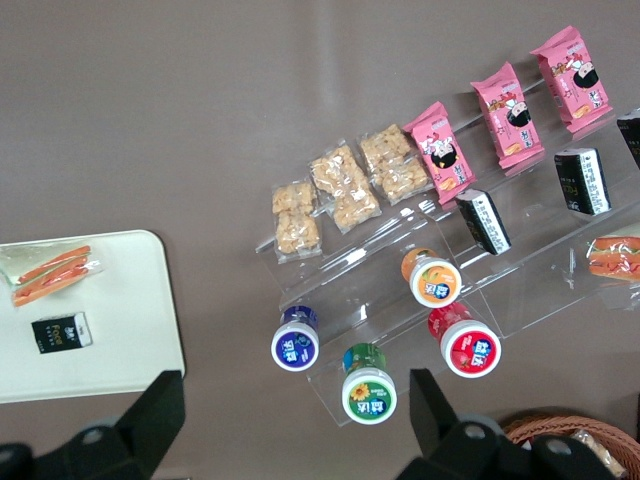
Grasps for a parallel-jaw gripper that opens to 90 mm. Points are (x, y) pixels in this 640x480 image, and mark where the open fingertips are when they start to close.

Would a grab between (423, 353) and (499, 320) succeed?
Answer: Yes

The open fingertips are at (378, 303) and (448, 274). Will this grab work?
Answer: No

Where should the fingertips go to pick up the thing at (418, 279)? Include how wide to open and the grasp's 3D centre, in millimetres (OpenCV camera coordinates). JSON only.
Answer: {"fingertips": [[419, 337], [495, 309]], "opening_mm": 83, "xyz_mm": [138, 86, 401]}

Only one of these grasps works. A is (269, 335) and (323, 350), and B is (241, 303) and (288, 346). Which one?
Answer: A

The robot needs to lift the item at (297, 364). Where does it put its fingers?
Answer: [[267, 331], [327, 345]]

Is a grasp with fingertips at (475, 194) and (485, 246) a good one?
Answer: No

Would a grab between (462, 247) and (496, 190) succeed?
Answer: Yes

